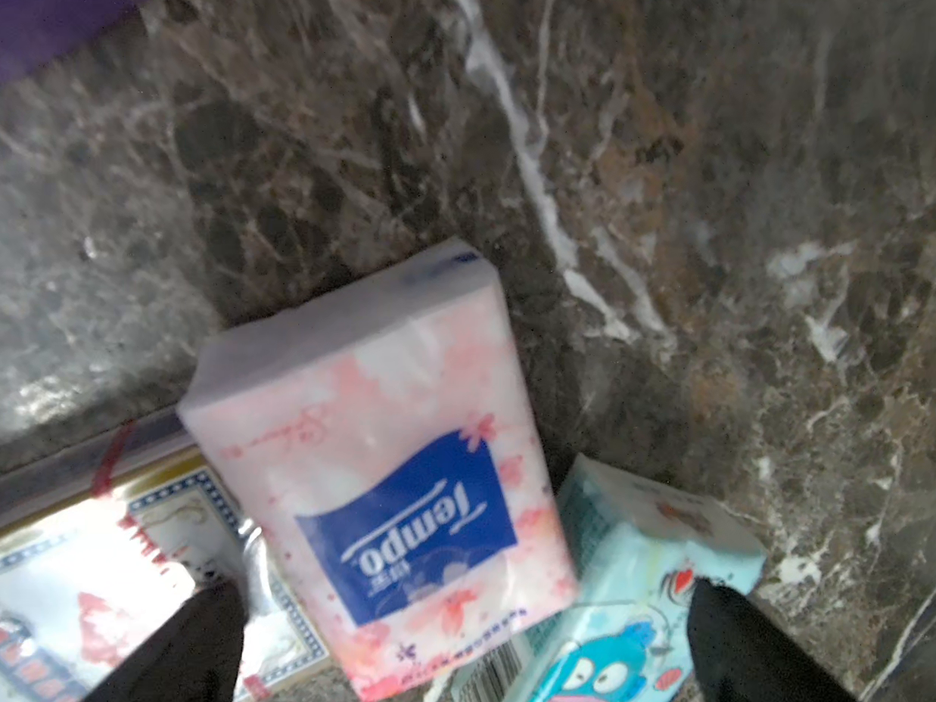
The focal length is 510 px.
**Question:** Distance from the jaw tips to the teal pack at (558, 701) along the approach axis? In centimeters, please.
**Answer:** 0.6 centimeters

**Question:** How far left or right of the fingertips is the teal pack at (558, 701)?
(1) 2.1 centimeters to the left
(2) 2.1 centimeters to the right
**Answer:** 2

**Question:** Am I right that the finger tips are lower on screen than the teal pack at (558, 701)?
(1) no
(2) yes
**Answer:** 1

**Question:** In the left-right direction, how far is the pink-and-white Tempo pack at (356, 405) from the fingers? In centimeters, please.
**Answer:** 1.7 centimeters to the left

